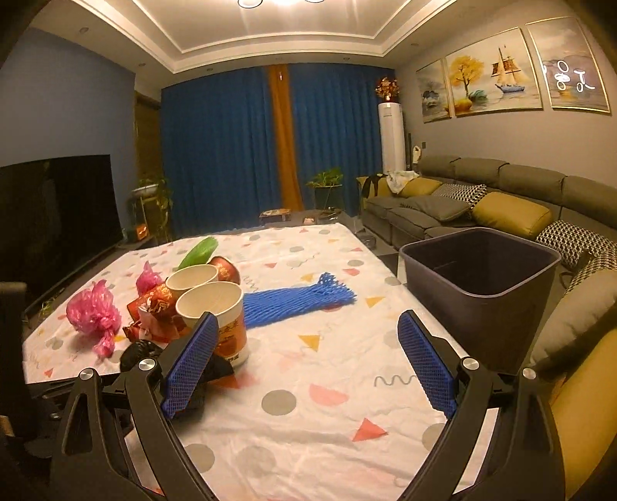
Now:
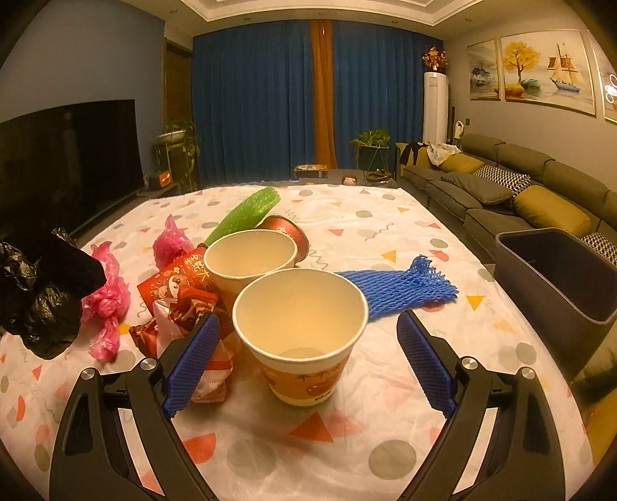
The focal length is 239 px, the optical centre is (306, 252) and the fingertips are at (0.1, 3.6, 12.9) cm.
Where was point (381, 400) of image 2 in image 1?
[276, 366]
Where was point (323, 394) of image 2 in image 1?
[232, 356]
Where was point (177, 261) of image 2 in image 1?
[152, 289]
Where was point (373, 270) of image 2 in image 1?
[288, 288]
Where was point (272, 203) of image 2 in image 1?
[212, 247]
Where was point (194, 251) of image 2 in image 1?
[162, 283]
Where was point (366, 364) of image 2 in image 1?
[269, 345]
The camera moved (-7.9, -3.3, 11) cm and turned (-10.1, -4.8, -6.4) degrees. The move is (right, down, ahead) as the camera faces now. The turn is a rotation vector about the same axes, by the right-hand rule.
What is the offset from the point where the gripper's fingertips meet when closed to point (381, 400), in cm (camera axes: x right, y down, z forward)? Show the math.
Match in image 1: (276, 366)
Lens distortion: too large to triangulate
Depth ≈ 14.4 cm
Right of the camera ≈ 5.5 cm
Down from the camera ≈ 10.9 cm
From the fingertips = (right, down, depth) − fingertips = (5.5, 10.9, 14.4) − (0.1, 3.6, 12.9) = (5.4, 7.3, 1.5) cm
Between the fingers? no
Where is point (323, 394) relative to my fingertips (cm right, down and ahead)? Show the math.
Match in image 1: (232, 356)
Lens distortion: large, but it mostly cancels out here
Without the rotation = (232, 356) rotated by (10.1, 4.8, 6.4) degrees = (249, 300)
Disparity in y = 300 − 394 = -94 px
Pixels from centre = 300 − 252 = 48 px
Depth = (focal length × move down − pixels from centre × move ahead) / disparity = (239 × (-3.3) − 48 × 11) / (-94) = (-788.7 − 528) / (-94) = -1316.7 / (-94) = 14.0 cm
Right of the camera ≈ 1.1 cm
Down from the camera ≈ 9.6 cm
From the fingertips = (right, down, depth) − fingertips = (1.1, 9.6, 14.0) − (0.1, 3.6, 12.9) = (1.0, 6.0, 1.1) cm
Between the fingers? no
